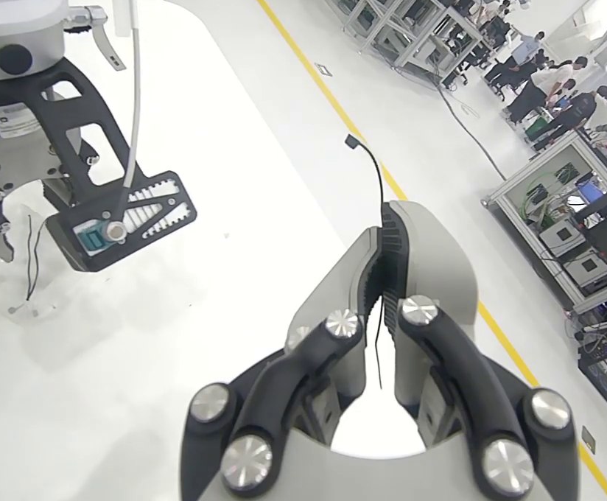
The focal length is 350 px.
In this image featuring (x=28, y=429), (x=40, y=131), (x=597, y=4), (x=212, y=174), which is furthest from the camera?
(x=597, y=4)

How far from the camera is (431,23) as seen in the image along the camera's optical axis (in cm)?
340.4

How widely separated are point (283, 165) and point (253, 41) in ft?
7.149

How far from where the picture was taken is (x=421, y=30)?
11.397 feet

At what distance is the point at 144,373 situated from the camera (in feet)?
1.085

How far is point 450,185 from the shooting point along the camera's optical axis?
2774mm

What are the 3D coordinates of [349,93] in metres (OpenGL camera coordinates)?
(0.366, 1.259, -2.689)

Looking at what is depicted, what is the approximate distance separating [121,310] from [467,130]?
4.389 m

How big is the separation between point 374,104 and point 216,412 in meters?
3.120

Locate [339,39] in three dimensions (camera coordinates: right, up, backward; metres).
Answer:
(0.347, 2.065, -3.246)

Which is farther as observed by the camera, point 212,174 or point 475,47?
point 475,47

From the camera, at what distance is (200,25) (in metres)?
0.672

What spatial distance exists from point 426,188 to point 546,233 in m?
1.134

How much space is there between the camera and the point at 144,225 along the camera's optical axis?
0.208m

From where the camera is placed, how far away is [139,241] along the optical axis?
0.206m

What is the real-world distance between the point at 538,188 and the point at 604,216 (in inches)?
20.58

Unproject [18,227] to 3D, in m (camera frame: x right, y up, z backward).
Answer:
(-0.251, 0.021, -0.336)

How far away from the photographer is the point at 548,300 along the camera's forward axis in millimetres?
2571

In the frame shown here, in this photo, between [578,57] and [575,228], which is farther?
[578,57]

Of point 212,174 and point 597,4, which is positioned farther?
point 597,4

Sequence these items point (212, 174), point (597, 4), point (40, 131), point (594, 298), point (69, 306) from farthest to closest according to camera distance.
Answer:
point (597, 4), point (594, 298), point (212, 174), point (69, 306), point (40, 131)

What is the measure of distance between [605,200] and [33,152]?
3.199m

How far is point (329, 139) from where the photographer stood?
2.164 metres
